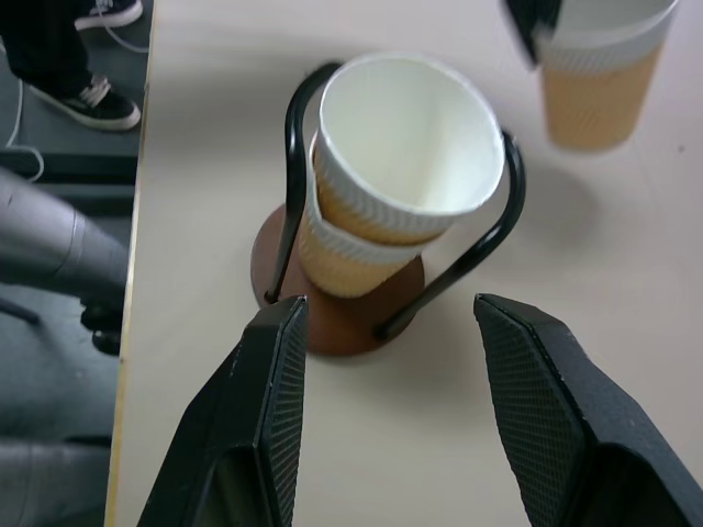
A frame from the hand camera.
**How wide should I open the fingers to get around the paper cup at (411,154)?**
Approximately 7 cm.

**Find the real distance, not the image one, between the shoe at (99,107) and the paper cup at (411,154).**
114 cm or so.

